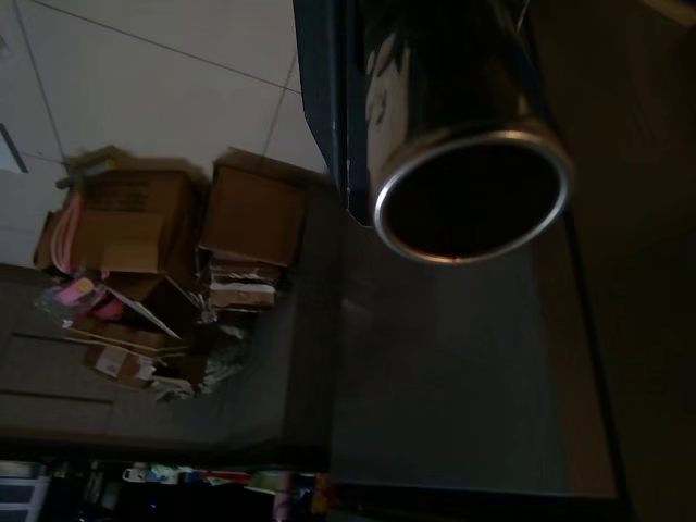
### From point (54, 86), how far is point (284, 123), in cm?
52.5 cm.

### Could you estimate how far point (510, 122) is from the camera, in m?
0.071 m.

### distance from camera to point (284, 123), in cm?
105.3 cm.

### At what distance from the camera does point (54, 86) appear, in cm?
98.1 cm.

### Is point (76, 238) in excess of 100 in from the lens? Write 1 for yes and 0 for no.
0

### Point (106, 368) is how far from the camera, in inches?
48.9 in.

